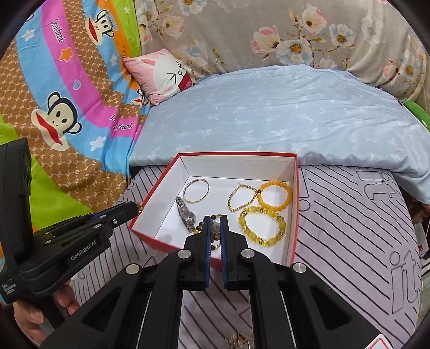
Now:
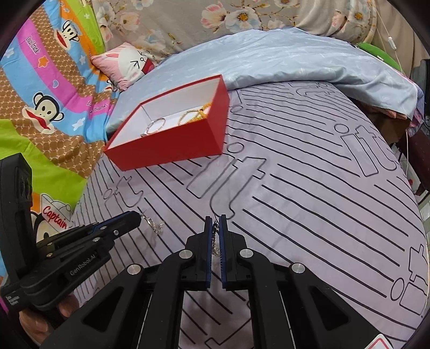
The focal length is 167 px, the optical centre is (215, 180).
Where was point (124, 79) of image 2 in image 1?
[157, 92]
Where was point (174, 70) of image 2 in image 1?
[218, 100]
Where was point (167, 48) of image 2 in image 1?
[208, 66]
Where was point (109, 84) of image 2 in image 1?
[140, 96]
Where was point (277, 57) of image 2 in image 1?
[343, 123]
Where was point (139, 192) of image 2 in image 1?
hidden
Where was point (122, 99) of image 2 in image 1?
[153, 121]
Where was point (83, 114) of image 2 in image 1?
[105, 131]
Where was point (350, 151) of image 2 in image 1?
[392, 289]
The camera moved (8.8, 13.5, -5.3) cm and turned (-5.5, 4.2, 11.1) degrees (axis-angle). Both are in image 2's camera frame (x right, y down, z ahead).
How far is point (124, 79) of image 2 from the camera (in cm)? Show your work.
Same point in image 1: (157, 92)
Lens distortion: too large to triangulate
Depth: about 73.7 cm
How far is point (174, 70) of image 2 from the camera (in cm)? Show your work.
Same point in image 1: (218, 100)
Lens distortion: too large to triangulate
Depth: about 60.9 cm
